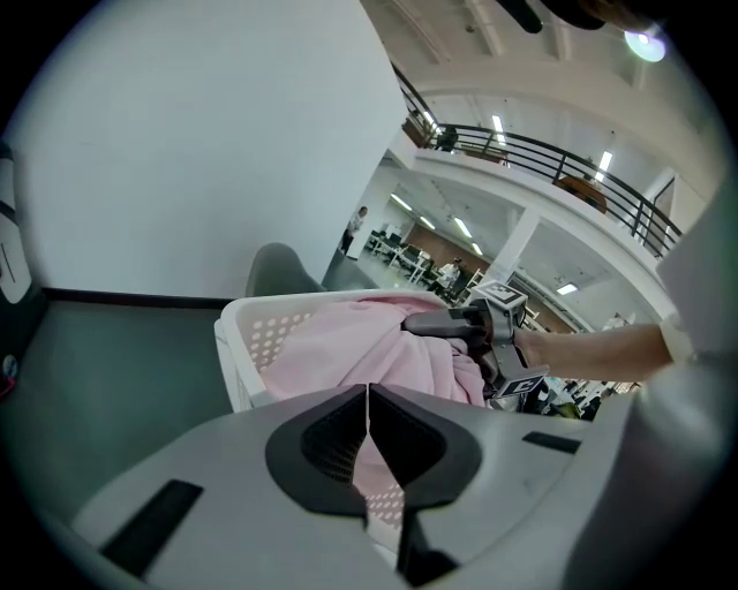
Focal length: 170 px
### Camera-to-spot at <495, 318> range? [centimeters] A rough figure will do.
18 cm.

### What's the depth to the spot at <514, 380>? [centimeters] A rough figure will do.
15 cm.

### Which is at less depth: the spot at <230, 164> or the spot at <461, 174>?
The spot at <230, 164> is nearer the lens.

